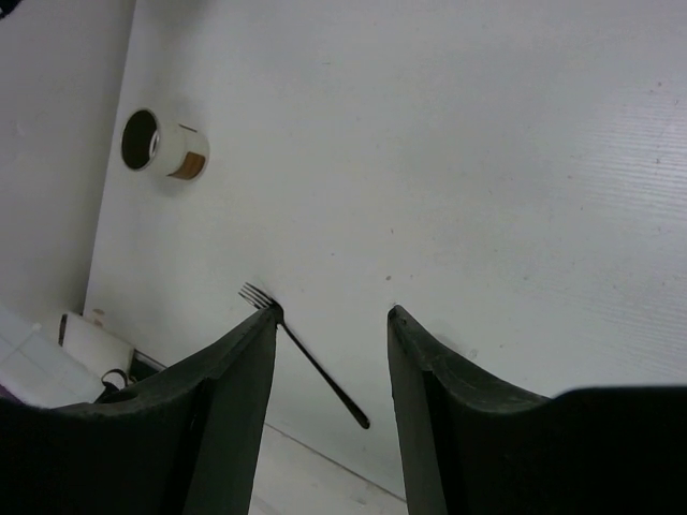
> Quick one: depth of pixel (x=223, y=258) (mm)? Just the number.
546
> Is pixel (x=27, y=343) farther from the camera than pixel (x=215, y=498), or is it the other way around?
pixel (x=27, y=343)
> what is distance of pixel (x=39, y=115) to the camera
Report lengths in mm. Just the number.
620
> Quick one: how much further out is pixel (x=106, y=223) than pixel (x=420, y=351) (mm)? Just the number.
580
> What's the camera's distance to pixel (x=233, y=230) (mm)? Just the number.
538
